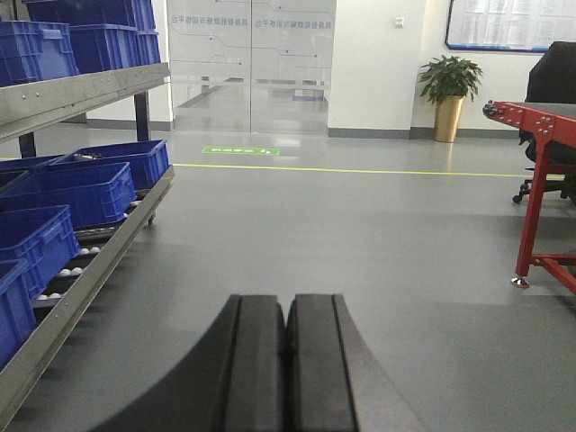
Estimate the distance between the camera and pixel x=53, y=47. 1.18 m.
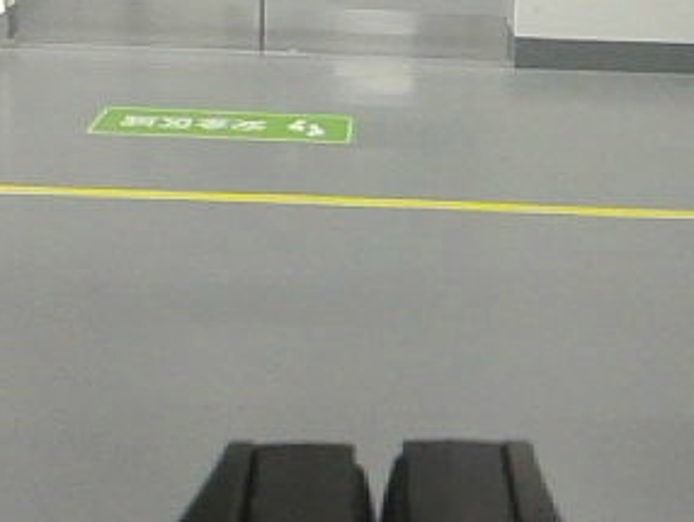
Estimate the distance between the camera and pixel x=617, y=30. 4.14 m.
